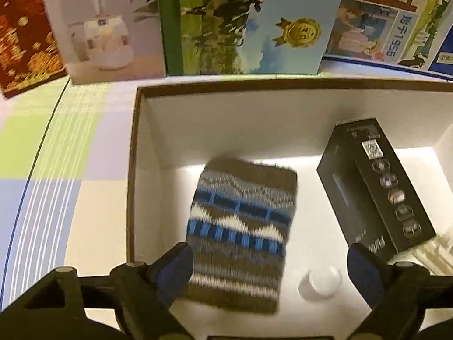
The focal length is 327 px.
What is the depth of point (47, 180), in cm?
29.4
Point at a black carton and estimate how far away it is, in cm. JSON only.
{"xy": [376, 189], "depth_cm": 25.1}
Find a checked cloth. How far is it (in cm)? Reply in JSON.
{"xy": [39, 172], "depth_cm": 29.7}
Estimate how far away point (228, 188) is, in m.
0.29
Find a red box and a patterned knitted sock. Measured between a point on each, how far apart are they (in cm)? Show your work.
Red box: at (15, 31), depth ≈ 27.5 cm
Patterned knitted sock: at (242, 233), depth ≈ 27.8 cm
Gap in the image plane ≈ 35.7 cm
Depth gap = 27.8 − 27.5 = 0.3 cm
Total distance = √(gap in the image plane² + depth gap²) = √(35.7² + 0.3²) = 35.7 cm
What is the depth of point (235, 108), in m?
0.27
